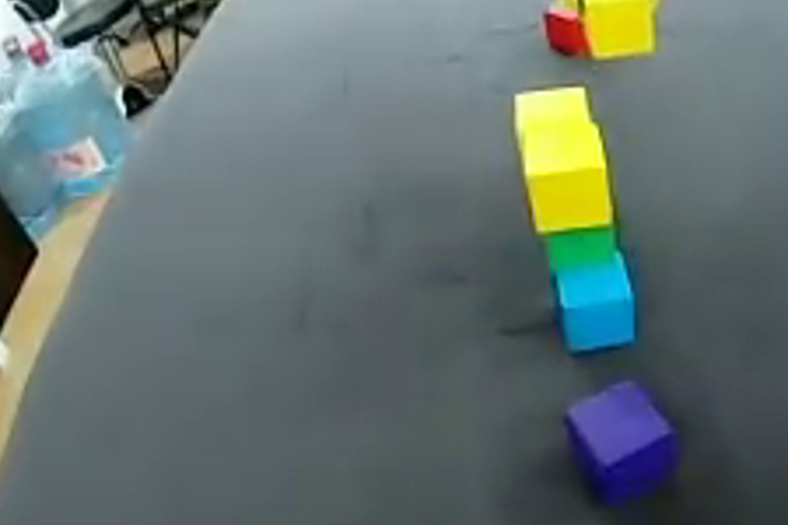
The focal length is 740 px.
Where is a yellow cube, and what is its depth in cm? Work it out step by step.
Pixel: (562, 152)
Edge pixels: (559, 124), (574, 228)
Span in pixels = √((574 − 559)² + (228 − 124)²) = 105 px
Actual span ≈ 4.3 cm
Distance from the camera = focal length × actual span / span in pixels = 740 × 4.3 / 105 = 30.3 cm
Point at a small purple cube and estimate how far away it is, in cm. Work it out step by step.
Pixel: (625, 442)
Edge pixels: (600, 394), (647, 488)
Span in pixels = √((647 − 600)² + (488 − 394)²) = 105 px
Actual span ≈ 4.0 cm
Distance from the camera = focal length × actual span / span in pixels = 740 × 4.0 / 105 = 28.2 cm
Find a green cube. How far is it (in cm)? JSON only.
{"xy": [572, 250], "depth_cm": 31.0}
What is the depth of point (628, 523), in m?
0.276
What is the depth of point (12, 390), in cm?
148.2
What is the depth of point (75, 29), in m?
1.891
